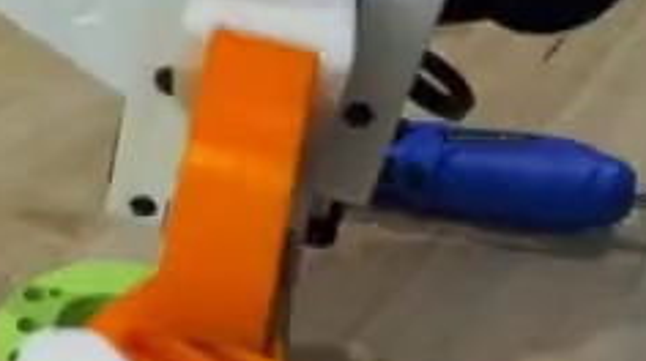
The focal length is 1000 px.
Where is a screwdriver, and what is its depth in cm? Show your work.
Position in the image: (524, 181)
Endpoints: (524, 231), (536, 136)
Size in the image = √((536 - 524)² + (231 - 136)²) = 96 px
Real size ≈ 4.7 cm
Depth = focal length · real size / size in the image = 1000 · 4.7 / 96 = 49.0 cm
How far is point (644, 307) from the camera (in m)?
0.454
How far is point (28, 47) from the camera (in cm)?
64.5
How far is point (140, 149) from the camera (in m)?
0.260
